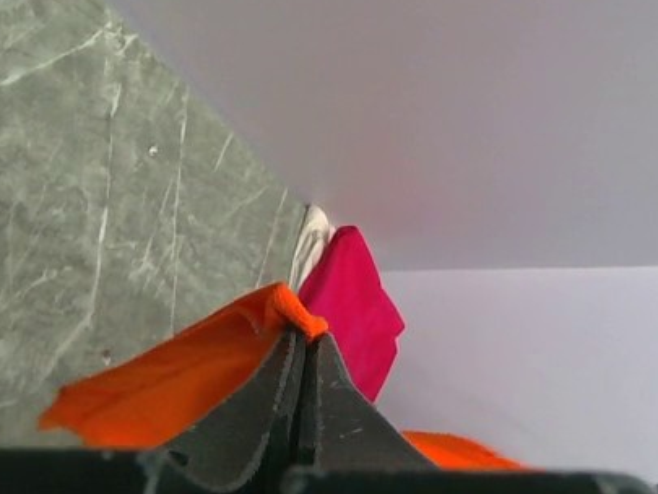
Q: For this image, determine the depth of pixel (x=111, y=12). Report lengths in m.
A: 0.55m or so.
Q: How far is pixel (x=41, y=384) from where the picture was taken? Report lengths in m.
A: The depth is 0.47m.
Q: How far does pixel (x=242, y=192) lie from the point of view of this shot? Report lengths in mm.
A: I'd say 755mm.
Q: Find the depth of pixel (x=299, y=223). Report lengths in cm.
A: That's 90cm.
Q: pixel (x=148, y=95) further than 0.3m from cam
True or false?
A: true
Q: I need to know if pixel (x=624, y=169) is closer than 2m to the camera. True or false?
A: true
